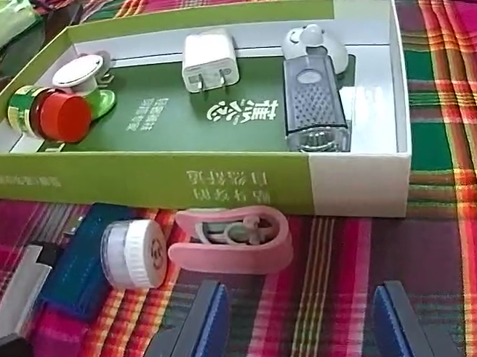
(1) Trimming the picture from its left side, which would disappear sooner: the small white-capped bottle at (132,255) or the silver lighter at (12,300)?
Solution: The silver lighter
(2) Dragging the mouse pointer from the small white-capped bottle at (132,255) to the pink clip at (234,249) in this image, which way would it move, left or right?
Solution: Right
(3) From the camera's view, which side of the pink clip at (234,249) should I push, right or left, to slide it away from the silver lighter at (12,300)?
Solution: Left
